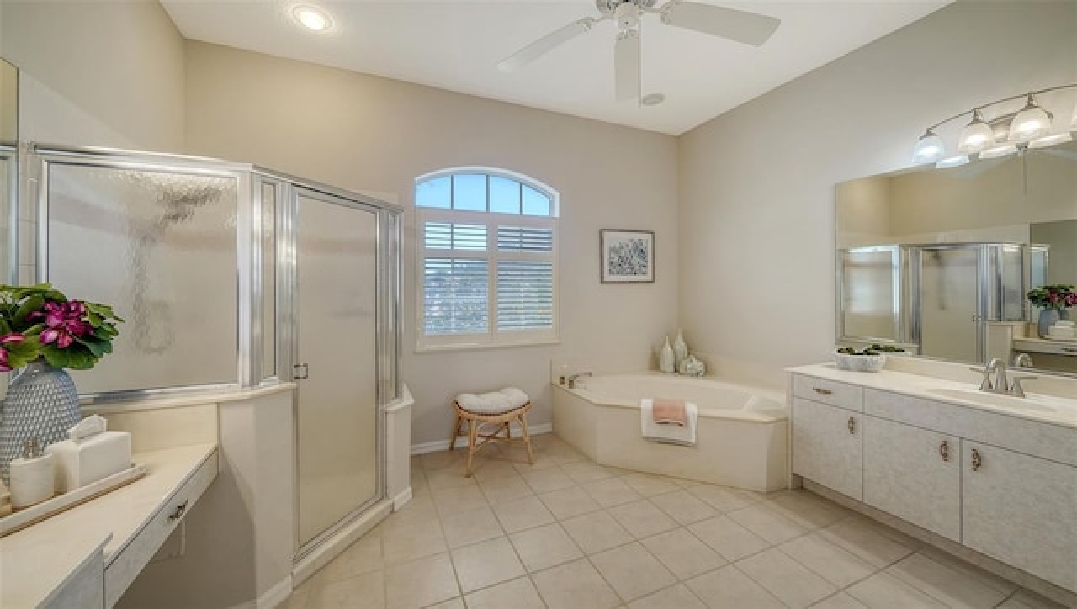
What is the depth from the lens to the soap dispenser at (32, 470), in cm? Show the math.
Edge pixels: (32, 439), (32, 506)
True size across the view: about 17.9 cm
Apparent size = 506 - 439 = 67 px
Focal length: about 380 px
Depth = focal length * true size / apparent size = 380 * 17.9 / 67 = 101.5 cm
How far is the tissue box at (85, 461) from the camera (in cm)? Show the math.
Edge pixels: (55, 468), (132, 451)
True size across the view: about 23.2 cm
Apparent size = sqrt((132 - 55)^2 + (468 - 451)^2) = 79 px
Depth = focal length * true size / apparent size = 380 * 23.2 / 79 = 111.6 cm
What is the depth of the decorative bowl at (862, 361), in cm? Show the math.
Edge pixels: (834, 362), (884, 363)
True size across the view: about 32.2 cm
Apparent size = sqrt((884 - 834)^2 + (363 - 362)^2) = 50 px
Depth = focal length * true size / apparent size = 380 * 32.2 / 50 = 244.7 cm
